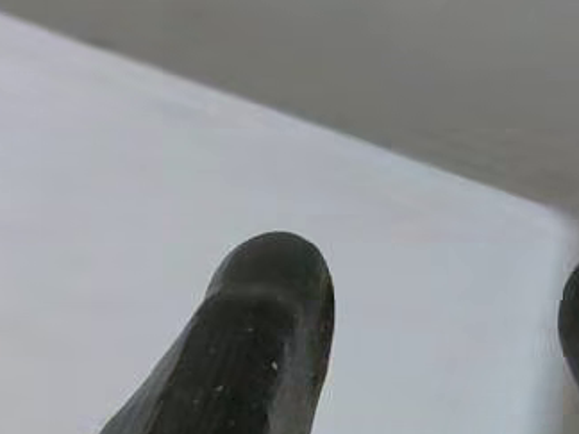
Relative to the camera, point x=217, y=125 sits at a depth of 16.0 inches.
Seen from the camera, point x=402, y=204 lies at a depth of 14.6 inches.
Of point x=299, y=317 and point x=483, y=354, the one farther from the camera is point x=483, y=354.
From the lens, point x=399, y=243 is about 13.3 inches away.
Measured from the camera, the farther of point x=233, y=183 and point x=467, y=313 is point x=233, y=183.
A straight line from point x=233, y=183 to point x=483, y=354 would be 5.9 inches long.
